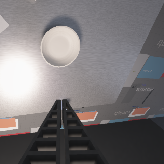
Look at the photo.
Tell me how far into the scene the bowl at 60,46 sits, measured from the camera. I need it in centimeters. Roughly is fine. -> Looks like 27 cm.
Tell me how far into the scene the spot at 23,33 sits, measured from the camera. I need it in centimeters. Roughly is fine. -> Looks like 22 cm.
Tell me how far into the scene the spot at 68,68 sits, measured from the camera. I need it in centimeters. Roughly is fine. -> Looks like 32 cm.
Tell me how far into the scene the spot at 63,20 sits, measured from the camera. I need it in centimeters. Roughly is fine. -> Looks like 25 cm.
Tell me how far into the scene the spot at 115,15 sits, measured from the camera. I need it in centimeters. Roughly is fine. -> Looks like 30 cm.
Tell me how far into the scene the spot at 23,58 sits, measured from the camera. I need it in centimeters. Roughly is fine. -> Looks like 25 cm.
